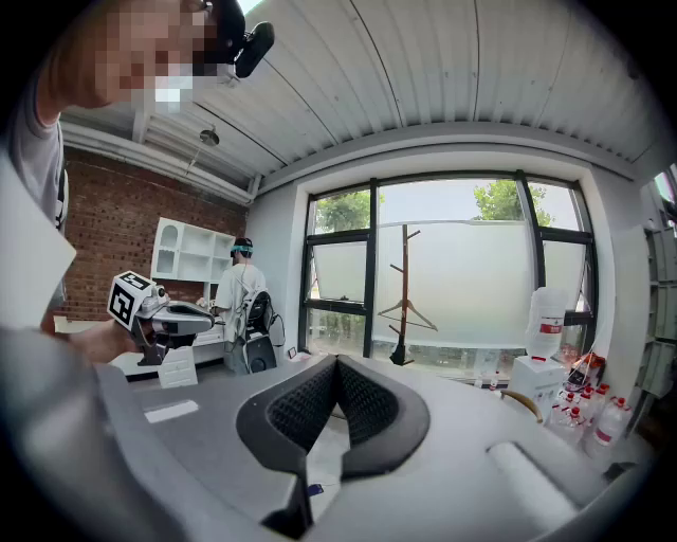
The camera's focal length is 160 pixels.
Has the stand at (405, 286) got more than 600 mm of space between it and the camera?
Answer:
yes
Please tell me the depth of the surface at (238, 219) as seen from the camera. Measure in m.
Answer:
2.28
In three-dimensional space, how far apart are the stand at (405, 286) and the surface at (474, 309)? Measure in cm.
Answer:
94
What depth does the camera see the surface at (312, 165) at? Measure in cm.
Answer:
168
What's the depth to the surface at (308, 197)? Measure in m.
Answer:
2.12
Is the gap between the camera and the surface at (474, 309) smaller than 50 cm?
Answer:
no
